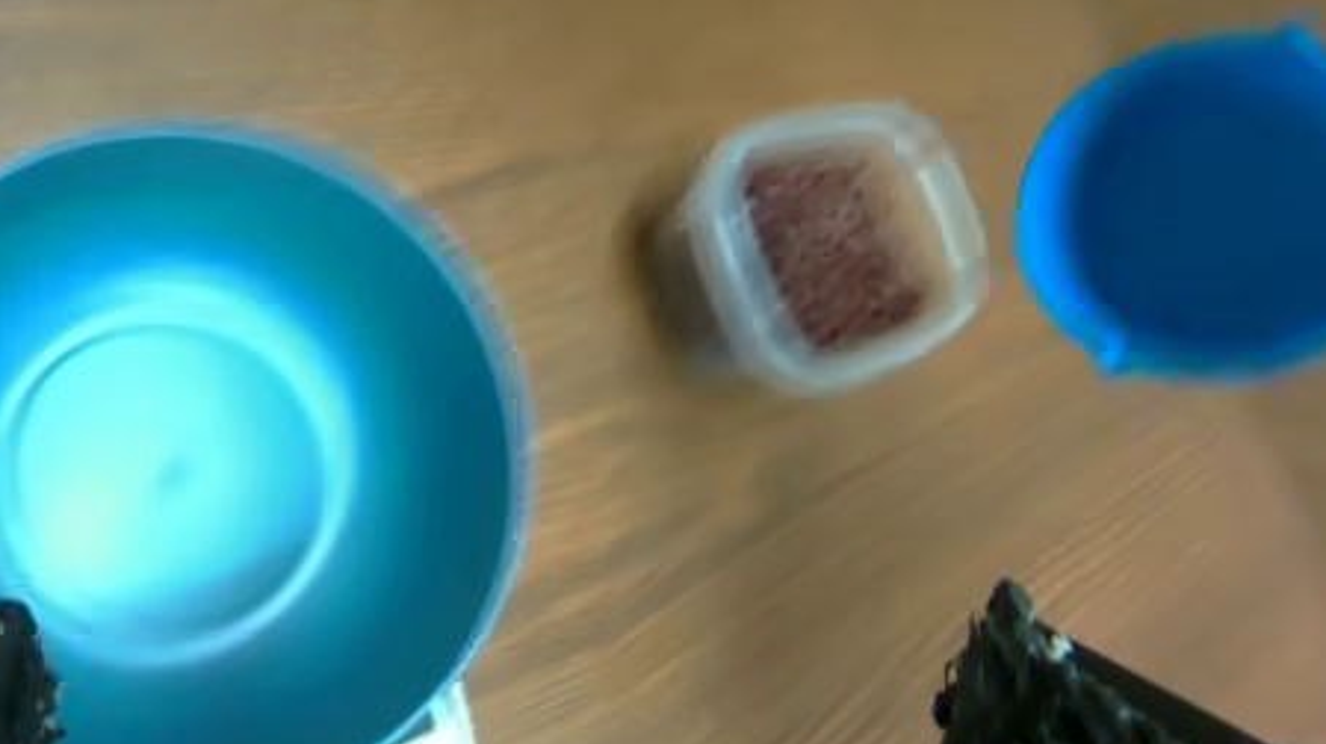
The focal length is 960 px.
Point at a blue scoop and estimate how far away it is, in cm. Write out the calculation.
Location: (1235, 243)
Opposite edges: (1190, 43), (1267, 374)
Size in the image = √((1267 − 1190)² + (374 − 43)²) = 340 px
Physical size ≈ 8.8 cm
Depth = focal length × physical size / size in the image = 960 × 8.8 / 340 = 24.8 cm
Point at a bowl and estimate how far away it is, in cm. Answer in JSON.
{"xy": [172, 432], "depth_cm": 28.5}
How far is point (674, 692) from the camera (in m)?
0.40
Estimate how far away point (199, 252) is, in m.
0.28
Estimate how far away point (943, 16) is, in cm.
65.2
